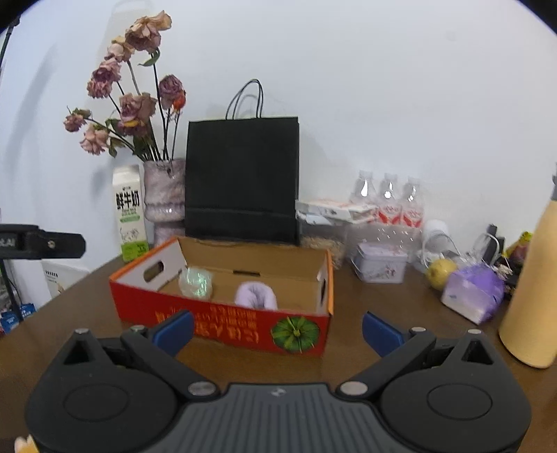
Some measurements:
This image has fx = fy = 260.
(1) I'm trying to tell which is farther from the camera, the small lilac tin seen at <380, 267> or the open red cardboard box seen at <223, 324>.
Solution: The small lilac tin is more distant.
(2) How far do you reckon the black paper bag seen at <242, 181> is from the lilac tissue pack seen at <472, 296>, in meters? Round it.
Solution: Best guess: 0.50 meters.
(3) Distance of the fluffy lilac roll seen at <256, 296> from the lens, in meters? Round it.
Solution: Approximately 0.35 meters.
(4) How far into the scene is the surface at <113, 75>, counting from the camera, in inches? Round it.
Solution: It's roughly 14 inches from the lens.
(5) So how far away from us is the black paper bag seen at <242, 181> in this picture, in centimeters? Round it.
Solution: The camera is 52 centimeters from the black paper bag seen at <242, 181>.
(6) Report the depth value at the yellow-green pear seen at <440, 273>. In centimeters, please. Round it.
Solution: The depth is 45 centimeters.
